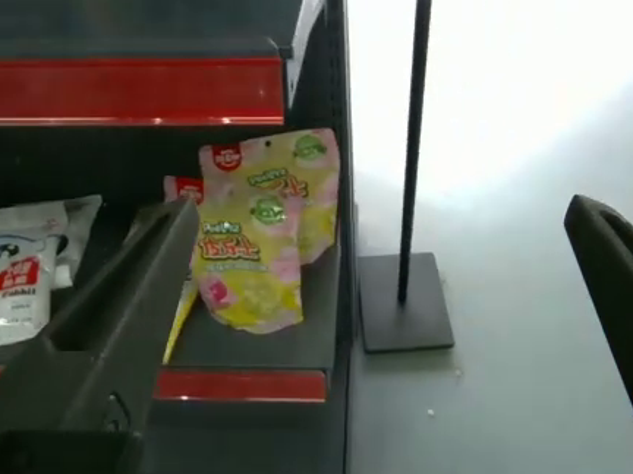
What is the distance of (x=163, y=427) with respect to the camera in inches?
38.39

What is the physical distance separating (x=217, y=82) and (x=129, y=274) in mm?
228

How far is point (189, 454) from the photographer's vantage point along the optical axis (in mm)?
944

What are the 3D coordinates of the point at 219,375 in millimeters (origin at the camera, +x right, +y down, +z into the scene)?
(-122, 176, 622)

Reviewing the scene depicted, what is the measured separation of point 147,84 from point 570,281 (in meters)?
1.307

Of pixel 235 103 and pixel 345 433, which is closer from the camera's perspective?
pixel 235 103

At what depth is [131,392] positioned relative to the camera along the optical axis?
86mm

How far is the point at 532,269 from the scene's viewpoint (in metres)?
1.329

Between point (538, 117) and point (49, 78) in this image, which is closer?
point (49, 78)

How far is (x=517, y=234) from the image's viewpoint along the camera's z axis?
1.405 meters

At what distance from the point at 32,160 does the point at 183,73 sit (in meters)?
0.618

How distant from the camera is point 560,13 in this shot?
2148mm

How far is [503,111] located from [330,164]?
1.354 metres

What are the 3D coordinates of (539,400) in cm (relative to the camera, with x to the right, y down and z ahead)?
(52.8, 38.6, 111.2)

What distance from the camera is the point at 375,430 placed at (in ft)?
3.479

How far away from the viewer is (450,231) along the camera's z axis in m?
1.411

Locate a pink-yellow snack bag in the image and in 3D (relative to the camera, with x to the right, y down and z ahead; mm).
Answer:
(260, 228), at (-62, -9, 552)

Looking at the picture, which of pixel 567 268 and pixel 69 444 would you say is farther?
pixel 567 268
